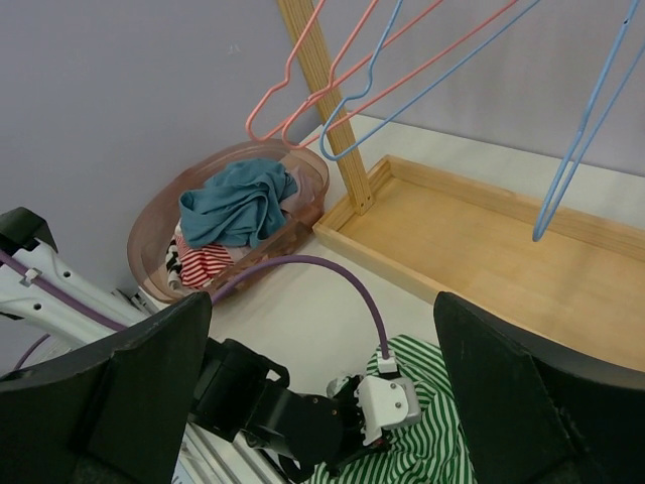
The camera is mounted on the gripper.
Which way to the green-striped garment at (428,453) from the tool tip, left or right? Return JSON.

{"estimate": "right"}

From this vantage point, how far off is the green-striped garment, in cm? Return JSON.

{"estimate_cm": 45.6}

